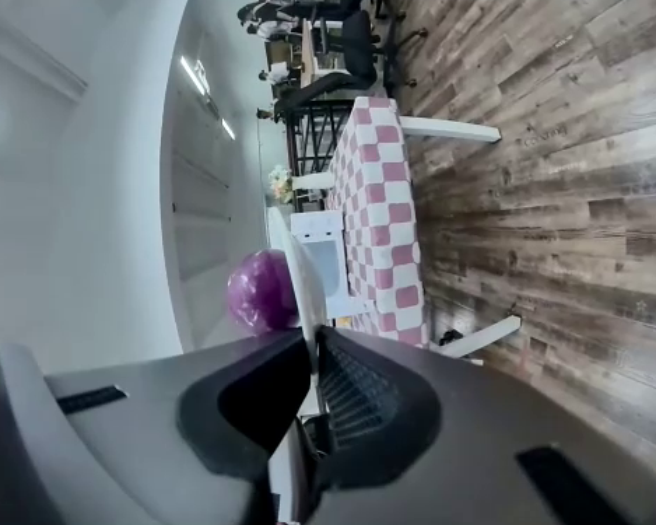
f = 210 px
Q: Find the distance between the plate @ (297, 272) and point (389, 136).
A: Estimated: 69.8 centimeters.
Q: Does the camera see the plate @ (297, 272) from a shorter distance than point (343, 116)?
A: Yes
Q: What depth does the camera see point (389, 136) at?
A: Close to 61.3 centimeters.
